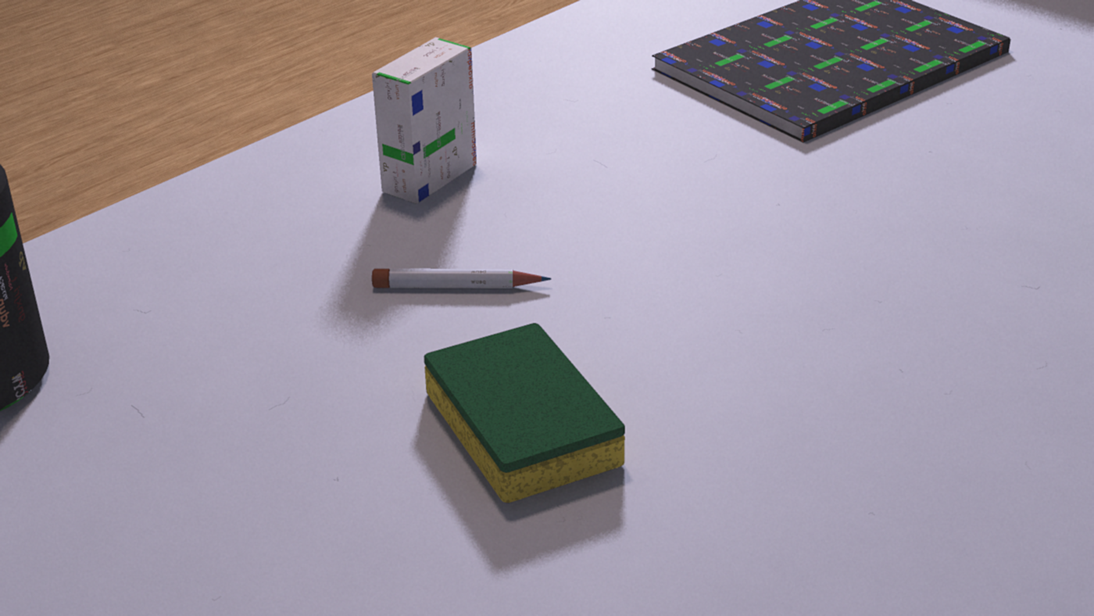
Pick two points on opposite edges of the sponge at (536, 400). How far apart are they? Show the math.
Physical size ≈ 7.3 cm
Edge pixels: (467, 449), (579, 371)
Size in the image = √((579 − 467)² + (449 − 371)²) = 136 px
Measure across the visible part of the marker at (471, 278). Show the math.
Physical size ≈ 10.7 cm
Edge pixels: (372, 278), (550, 279)
Size in the image = √((550 − 372)² + (279 − 278)²) = 178 px
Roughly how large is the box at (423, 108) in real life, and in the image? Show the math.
Physical size ≈ 9.8 cm
Edge pixels: (421, 45), (427, 196)
Size in the image = √((427 − 421)² + (196 − 45)²) = 151 px
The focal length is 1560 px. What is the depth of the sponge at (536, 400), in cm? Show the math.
Distance = focal length × physical size / size in the image = 1560 × 7.3 / 136 = 83.7 cm
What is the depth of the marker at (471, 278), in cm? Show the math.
Distance = focal length × physical size / size in the image = 1560 × 10.7 / 178 = 93.8 cm
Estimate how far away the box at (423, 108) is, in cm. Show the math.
Distance = focal length × physical size / size in the image = 1560 × 9.8 / 151 = 101.2 cm
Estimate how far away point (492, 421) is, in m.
0.786
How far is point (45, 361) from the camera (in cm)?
86.2
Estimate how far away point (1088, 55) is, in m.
1.197
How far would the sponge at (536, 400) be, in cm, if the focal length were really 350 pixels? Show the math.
Distance = focal length × physical size / size in the image = 350 × 7.3 / 136 = 18.8 cm
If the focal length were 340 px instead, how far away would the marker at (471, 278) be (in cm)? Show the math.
Distance = focal length × physical size / size in the image = 340 × 10.7 / 178 = 20.4 cm
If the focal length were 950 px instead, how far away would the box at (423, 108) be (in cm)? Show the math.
Distance = focal length × physical size / size in the image = 950 × 9.8 / 151 = 61.7 cm
